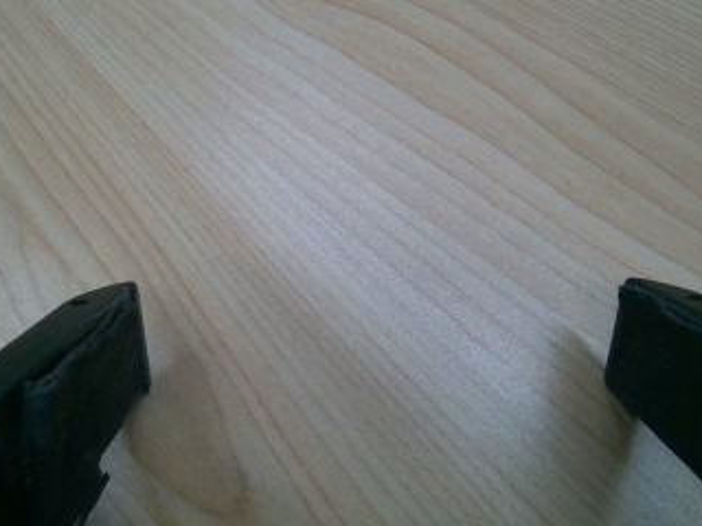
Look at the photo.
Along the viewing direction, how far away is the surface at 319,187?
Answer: 0.115 m.
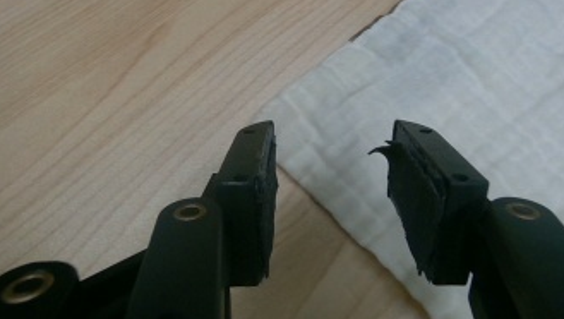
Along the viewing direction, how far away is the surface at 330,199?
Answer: 0.124 m.
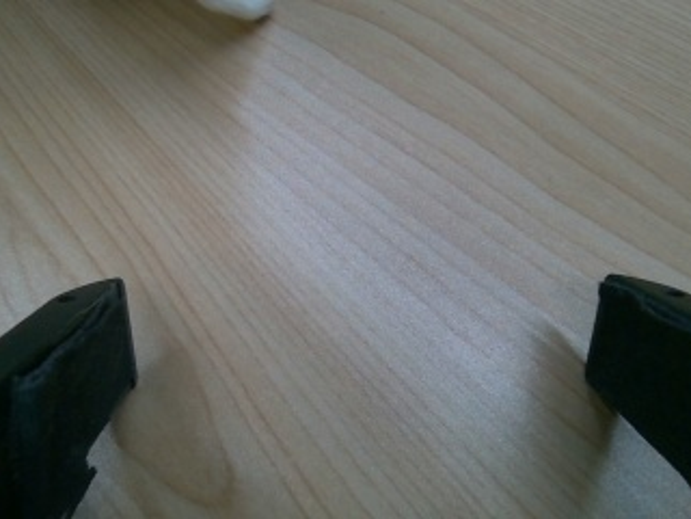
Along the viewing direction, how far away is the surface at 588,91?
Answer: 0.136 m.
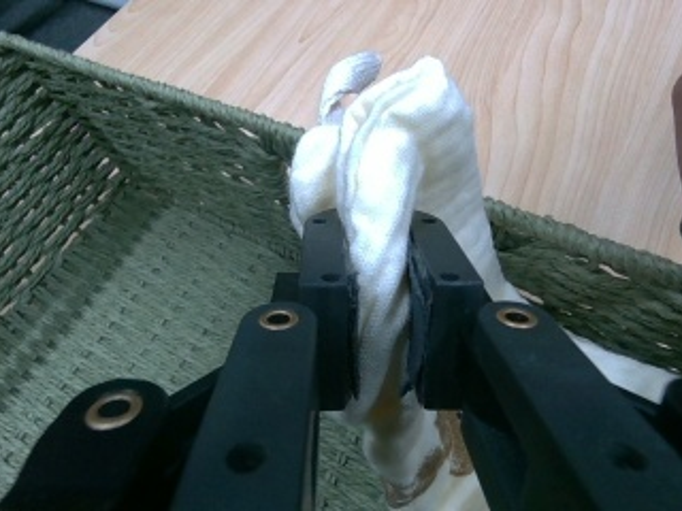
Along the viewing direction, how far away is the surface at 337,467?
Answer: 0.207 m.
